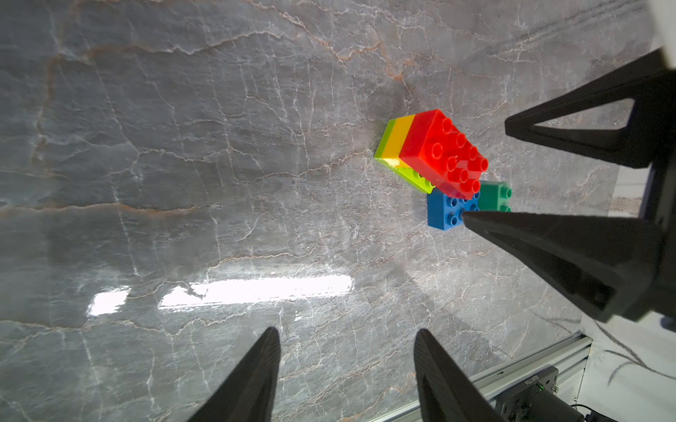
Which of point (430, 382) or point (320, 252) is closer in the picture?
point (430, 382)

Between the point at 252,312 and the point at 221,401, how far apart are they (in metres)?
0.101

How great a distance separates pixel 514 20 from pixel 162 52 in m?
0.316

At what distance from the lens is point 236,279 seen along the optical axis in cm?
14.7

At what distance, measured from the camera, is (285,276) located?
0.163 meters

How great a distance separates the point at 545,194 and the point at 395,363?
0.308m

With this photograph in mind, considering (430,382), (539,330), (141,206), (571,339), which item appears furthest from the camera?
(571,339)

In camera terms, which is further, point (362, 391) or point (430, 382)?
point (362, 391)

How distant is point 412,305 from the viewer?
23.3cm

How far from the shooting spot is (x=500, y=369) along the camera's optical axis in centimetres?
35.3

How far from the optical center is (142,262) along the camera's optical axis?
12.3 centimetres

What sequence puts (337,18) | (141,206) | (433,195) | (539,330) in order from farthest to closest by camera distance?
1. (539,330)
2. (433,195)
3. (337,18)
4. (141,206)

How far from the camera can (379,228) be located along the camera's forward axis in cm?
19.7

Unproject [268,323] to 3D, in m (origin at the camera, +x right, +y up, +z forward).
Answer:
(-0.052, -0.074, 0.162)

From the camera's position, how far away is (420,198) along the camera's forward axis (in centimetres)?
21.6

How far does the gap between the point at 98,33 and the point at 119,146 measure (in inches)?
1.78

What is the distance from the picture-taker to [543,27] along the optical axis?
0.896ft

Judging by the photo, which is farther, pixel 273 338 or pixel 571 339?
pixel 571 339

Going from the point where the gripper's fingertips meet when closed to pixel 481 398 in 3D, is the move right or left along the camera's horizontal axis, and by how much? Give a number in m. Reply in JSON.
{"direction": "right", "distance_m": 0.037}

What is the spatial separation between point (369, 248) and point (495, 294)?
0.226 m

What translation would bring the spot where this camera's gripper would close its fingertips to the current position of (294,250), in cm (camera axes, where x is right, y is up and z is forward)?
(-3.4, 2.3, 6.8)

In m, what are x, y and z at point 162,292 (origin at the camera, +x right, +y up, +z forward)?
(-0.100, -0.043, 0.129)

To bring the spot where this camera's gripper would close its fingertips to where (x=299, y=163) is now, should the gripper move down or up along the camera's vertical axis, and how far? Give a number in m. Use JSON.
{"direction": "up", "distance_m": 0.079}

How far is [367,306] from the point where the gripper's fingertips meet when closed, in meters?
0.114

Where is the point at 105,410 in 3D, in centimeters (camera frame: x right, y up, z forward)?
(-12.7, -10.0, 12.5)

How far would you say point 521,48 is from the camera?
0.258m

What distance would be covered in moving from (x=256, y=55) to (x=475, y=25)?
20.6 cm
